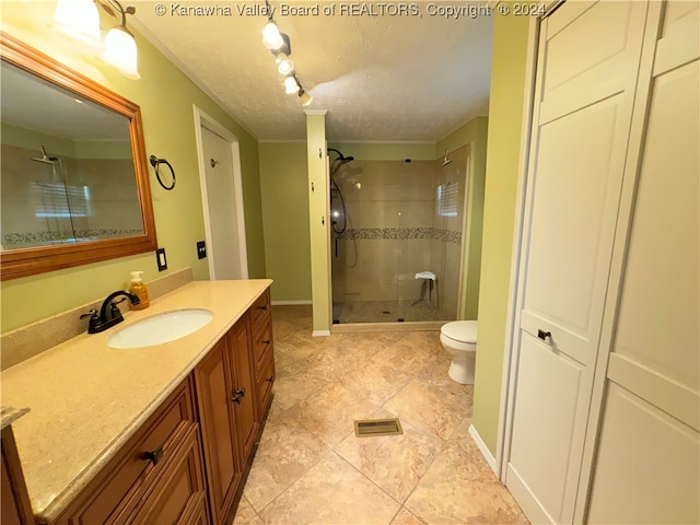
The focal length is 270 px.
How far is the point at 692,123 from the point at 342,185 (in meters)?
3.17

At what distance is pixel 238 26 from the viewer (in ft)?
4.57

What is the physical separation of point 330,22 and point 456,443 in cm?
238

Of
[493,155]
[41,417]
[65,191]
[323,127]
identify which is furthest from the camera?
[323,127]

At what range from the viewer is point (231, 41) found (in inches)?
58.9

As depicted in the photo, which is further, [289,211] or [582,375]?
[289,211]

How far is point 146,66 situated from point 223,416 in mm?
1816

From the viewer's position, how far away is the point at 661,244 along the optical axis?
27.1 inches

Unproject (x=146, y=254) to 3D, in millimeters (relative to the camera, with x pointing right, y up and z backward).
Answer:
(-1083, 44, -1439)

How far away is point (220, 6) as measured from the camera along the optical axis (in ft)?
4.19

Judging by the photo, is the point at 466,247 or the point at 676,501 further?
the point at 466,247

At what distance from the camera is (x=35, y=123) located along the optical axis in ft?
3.07

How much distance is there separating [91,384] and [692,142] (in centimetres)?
163

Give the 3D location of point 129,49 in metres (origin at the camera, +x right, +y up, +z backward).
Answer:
(-0.90, 0.87, -1.11)

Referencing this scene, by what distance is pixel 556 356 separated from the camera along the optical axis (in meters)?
1.01

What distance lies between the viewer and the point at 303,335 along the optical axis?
117 inches

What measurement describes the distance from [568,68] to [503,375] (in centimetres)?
124

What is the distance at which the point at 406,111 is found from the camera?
2484 millimetres

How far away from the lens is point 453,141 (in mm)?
3115

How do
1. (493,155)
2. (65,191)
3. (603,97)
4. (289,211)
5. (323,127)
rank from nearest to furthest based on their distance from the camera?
(603,97)
(65,191)
(493,155)
(323,127)
(289,211)

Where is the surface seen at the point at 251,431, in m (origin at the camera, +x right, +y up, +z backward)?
(-0.52, -0.89, -1.43)

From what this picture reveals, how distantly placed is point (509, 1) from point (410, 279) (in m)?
3.03

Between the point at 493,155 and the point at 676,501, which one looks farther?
the point at 493,155
